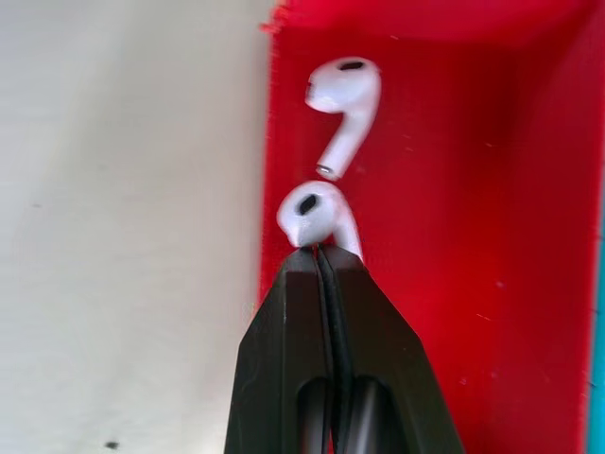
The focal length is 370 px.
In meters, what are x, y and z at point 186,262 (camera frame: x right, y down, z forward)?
(-0.035, 0.011, 0.115)

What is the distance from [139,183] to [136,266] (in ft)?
0.08

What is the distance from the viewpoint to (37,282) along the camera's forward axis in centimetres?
11.3

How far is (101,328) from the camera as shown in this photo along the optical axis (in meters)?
0.11

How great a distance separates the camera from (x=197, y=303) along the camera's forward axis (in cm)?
11.6

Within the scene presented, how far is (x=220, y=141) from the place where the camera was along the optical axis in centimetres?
11.5

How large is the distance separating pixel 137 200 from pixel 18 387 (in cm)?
6.7

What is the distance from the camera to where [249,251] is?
0.12 m

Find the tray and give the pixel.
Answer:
(453, 189)

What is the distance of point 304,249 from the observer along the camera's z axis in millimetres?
98

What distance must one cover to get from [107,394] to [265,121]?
0.10 m

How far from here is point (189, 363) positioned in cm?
11.6

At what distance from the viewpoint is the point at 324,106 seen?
0.347 ft

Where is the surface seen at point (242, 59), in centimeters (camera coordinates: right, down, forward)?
(-1.7, -5.2, 11.4)
